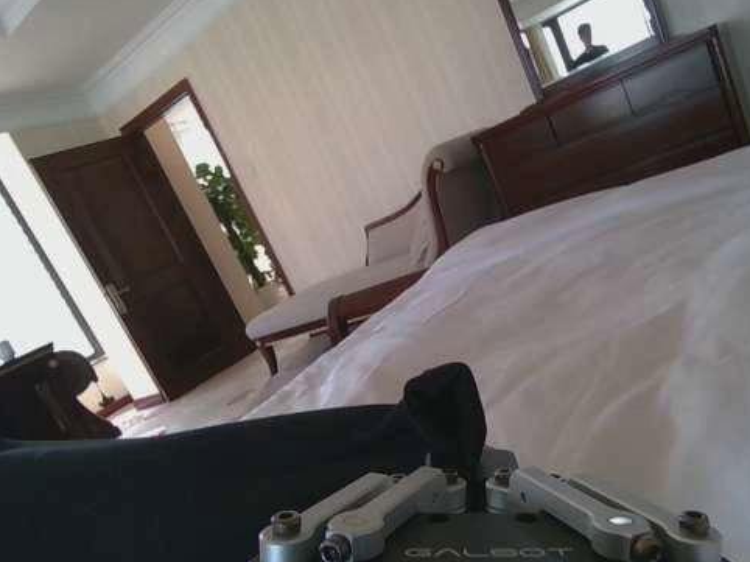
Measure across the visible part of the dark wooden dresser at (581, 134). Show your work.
Real size ≈ 112.2 cm
Endpoints: (487, 166), (733, 84)
Size in the image = √((733 - 487)² + (166 - 84)²) = 259 px
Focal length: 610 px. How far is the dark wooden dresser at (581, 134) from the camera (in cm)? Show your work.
Distance from the camera = focal length × real size / size in the image = 610 × 112.2 / 259 = 264.3 cm
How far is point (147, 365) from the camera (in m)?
4.601
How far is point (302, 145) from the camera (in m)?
4.084
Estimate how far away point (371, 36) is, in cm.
352.9
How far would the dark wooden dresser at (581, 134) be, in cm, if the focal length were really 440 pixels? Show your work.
Distance from the camera = focal length × real size / size in the image = 440 × 112.2 / 259 = 190.6 cm
